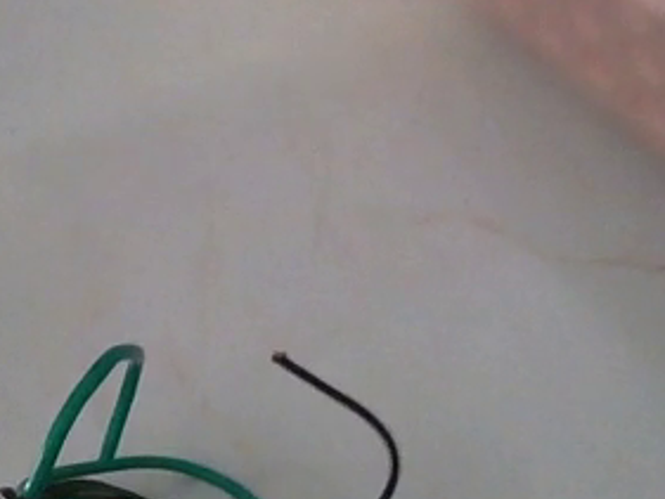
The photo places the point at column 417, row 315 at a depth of 20 cm.
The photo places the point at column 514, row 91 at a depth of 22 cm.
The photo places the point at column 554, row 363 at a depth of 19 cm.
